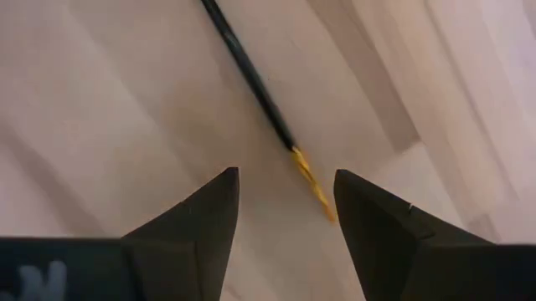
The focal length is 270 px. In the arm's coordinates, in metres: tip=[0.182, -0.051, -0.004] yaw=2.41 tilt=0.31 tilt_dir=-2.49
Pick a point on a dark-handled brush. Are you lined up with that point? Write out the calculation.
Dark-handled brush: pixel (252, 76)
Spot straight below the gripper: (289, 194)
Error right in the picture ≈ -0.016 m
Error up in the picture ≈ 0.049 m
Picture right, in the arm's axes = (cos(yaw), sin(yaw)) = (cos(2.41), sin(2.41)) = (-0.744, 0.668)
Picture up, in the arm's axes = (-sin(yaw), cos(yaw)) = (-0.668, -0.744)
Move = error right × picture right + error up × picture up = -0.016 × (-0.744, 0.668) + 0.049 × (-0.668, -0.744) = (-0.021, -0.047) m
New position = tip + move = (0.182, -0.051) + (-0.021, -0.047) = (0.161, -0.098) m
Length of the move = √((-0.021)² + (-0.047)²) = 0.051 m
Lined up (within 0.02 m)? 0.051 ≥ 0.02, so no
